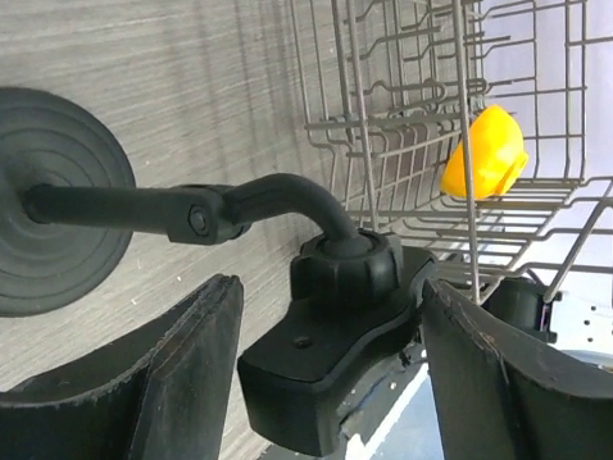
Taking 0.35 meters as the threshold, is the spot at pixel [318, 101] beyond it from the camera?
Yes.
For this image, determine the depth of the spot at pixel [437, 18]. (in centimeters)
About 59.6 centimeters.
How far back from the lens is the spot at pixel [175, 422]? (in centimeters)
About 8.7 centimeters.
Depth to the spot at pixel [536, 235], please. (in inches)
About 17.2 inches.
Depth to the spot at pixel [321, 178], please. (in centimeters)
About 45.0 centimeters.
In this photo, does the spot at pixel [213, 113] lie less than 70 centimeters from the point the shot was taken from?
Yes.
